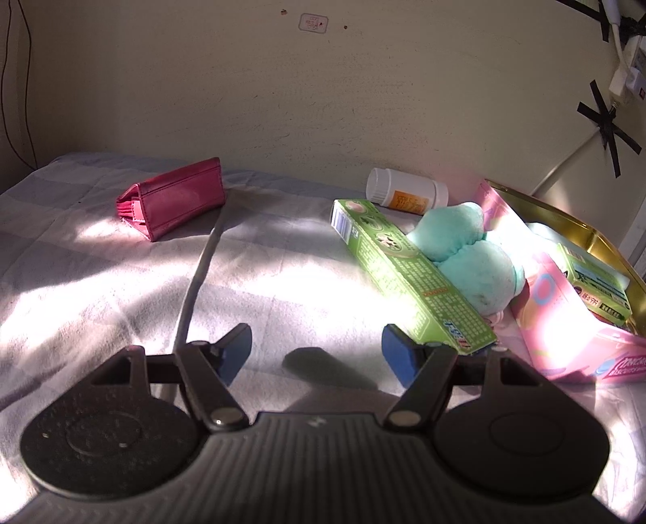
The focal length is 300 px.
Input: Depth check: which is nearer the camera, the pink tin at column 566, row 323 or the pink wallet at column 173, row 197? Format: JSON
Output: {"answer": "pink tin"}
Input: Depth check: which is nearer the camera, the green toothpaste box at column 407, row 271 or the surface at column 460, row 377? Format: JSON
Output: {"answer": "surface at column 460, row 377"}
Input: Depth check: which is nearer the camera, the teal plush toy at column 464, row 245 or the white pill bottle at column 407, row 193? Format: JSON
Output: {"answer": "teal plush toy"}
Input: Depth check: which is nearer the camera, the surface at column 194, row 366 or the surface at column 311, row 49? Format: JSON
Output: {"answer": "surface at column 194, row 366"}
Input: Depth check: which is nearer the camera, the surface at column 470, row 377 or the surface at column 351, row 382? Format: JSON
Output: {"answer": "surface at column 470, row 377"}
Input: Depth check: which is nearer the camera, the surface at column 339, row 41 or the surface at column 248, row 380? Format: JSON
Output: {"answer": "surface at column 248, row 380"}
Input: I'm wondering how far the green toothpaste box at column 407, row 271 is from the surface at column 460, row 377. Report lengths in centimeters. Format: JSON
Output: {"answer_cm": 13.4}
